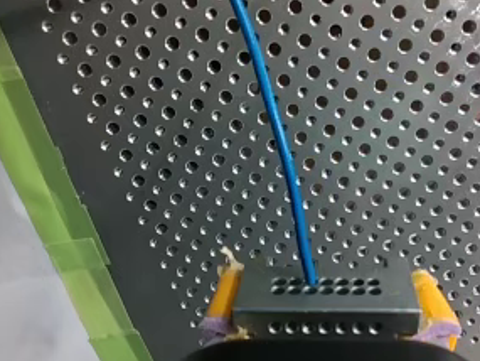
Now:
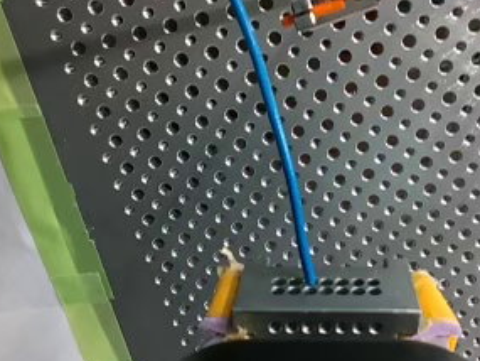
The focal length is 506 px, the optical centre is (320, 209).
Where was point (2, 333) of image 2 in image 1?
[2, 305]
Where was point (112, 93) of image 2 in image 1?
[91, 50]
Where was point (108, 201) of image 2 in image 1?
[96, 164]
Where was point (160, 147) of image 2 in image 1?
[145, 105]
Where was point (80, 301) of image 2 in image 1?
[76, 267]
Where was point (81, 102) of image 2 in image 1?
[62, 61]
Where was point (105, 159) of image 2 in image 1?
[90, 120]
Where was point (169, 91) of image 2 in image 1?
[149, 45]
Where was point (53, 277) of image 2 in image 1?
[47, 245]
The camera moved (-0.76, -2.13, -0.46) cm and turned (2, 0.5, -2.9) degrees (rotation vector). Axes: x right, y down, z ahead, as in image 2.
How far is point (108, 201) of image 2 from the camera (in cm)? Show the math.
In image 1: (96, 164)
Lens distortion: small
Without the rotation = (96, 164) rotated by (-2, -0.5, 2.9) degrees = (93, 170)
Disparity in y = 170 - 201 = -31 px
Pixels from centre = 170 - 209 = -39 px
Depth = (focal length × move down - pixels from centre × move ahead) / disparity = (506 × (-2.13) - (-39) × (-0.46)) / (-31) = (-1077.78 - 17.94) / (-31) = -1095.72 / (-31) = 35.3 cm
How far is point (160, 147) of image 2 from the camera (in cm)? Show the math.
In image 1: (145, 105)
Lens distortion: small
Without the rotation = (145, 105) rotated by (-2, -0.5, 2.9) degrees = (146, 114)
Disparity in y = 114 - 147 = -33 px
Pixels from centre = 114 - 209 = -95 px
Depth = (focal length × move down - pixels from centre × move ahead) / disparity = (506 × (-2.13) - (-95) × (-0.46)) / (-33) = (-1077.78 - 43.7) / (-33) = -1121.48 / (-33) = 34.0 cm
